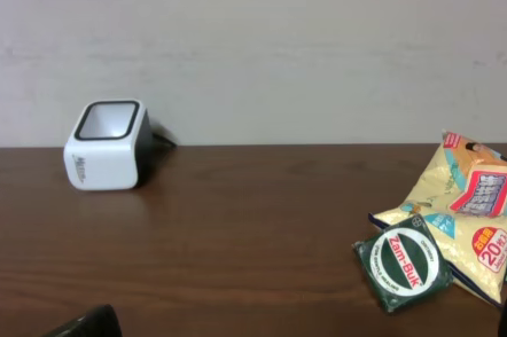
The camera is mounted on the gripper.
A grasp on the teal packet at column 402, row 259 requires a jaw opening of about 6.3 centimeters.
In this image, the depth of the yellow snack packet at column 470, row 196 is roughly 39.7 centimeters.
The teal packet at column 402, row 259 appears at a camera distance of 30.9 centimeters.
